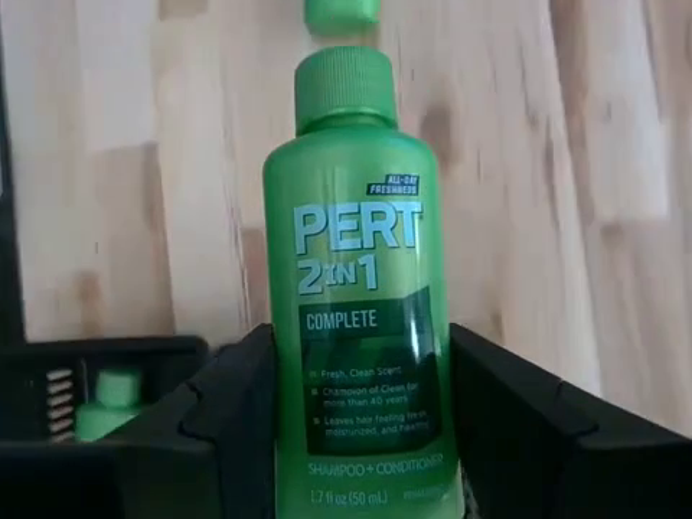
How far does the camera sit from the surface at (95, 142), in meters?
Roughly 0.262 m from the viewpoint.
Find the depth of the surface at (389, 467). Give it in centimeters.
The camera is 8.2 cm from the surface at (389, 467).
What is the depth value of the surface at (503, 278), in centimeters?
The surface at (503, 278) sits about 24.6 cm away.
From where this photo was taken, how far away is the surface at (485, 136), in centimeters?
24.9 cm, roughly.
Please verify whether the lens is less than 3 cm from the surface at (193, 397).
No.
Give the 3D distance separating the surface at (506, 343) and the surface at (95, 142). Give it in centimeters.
roughly 25.3 cm
